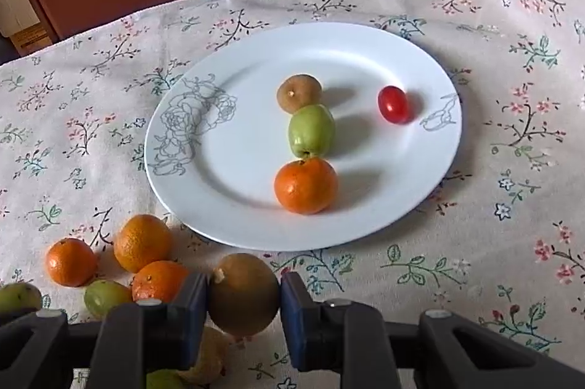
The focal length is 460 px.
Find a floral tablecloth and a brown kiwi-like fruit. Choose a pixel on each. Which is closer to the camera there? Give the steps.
Floral tablecloth: pixel (555, 191), depth ≈ 21.4 cm
Brown kiwi-like fruit: pixel (244, 292), depth ≈ 13.3 cm
Compare the depths: 13.3 < 21.4
Answer: brown kiwi-like fruit
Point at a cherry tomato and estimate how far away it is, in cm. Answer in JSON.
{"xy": [394, 104], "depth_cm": 26.8}
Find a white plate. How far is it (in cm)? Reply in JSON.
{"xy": [371, 216], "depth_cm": 22.8}
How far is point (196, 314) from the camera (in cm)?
11.1
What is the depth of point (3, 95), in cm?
44.1
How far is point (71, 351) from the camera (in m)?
0.087
